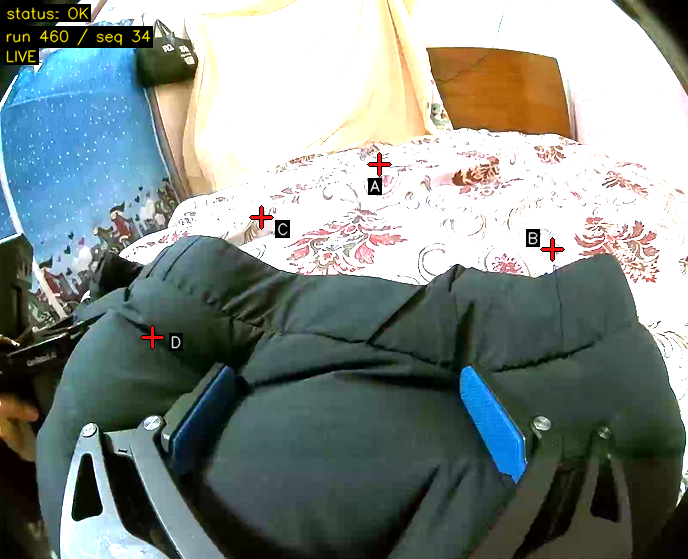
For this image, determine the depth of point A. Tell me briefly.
Roughly 685 mm.
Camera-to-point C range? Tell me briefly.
379 mm, roughly.
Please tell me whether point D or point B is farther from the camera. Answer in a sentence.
That would be point B.
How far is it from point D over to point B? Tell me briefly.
Just about 369 mm.
